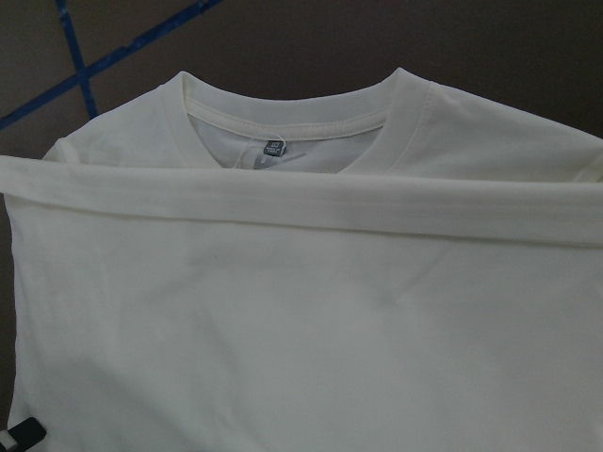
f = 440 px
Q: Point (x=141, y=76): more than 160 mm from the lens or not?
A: Yes
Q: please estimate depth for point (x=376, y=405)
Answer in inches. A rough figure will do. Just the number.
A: 11
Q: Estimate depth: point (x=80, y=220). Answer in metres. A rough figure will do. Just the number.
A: 0.37
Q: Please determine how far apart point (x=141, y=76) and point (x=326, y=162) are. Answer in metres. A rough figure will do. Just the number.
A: 0.17
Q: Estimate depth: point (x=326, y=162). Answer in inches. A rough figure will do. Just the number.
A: 12
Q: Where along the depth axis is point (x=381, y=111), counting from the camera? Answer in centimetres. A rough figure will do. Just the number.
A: 29
